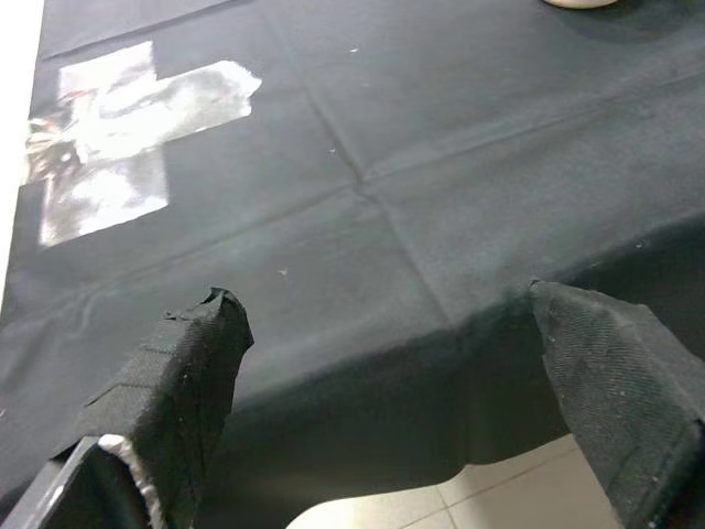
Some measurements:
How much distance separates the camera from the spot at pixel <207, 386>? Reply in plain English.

The estimated depth of the spot at pixel <207, 386> from the camera is 7.9cm.

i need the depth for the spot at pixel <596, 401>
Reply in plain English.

In camera coordinates, the spot at pixel <596, 401> has a depth of 8.0cm.

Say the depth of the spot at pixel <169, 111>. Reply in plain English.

The camera is separated from the spot at pixel <169, 111> by 34.1cm.

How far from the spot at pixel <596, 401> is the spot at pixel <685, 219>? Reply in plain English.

Measured in 3D, the distance from the spot at pixel <685, 219> to the spot at pixel <596, 401> is 17.7cm.

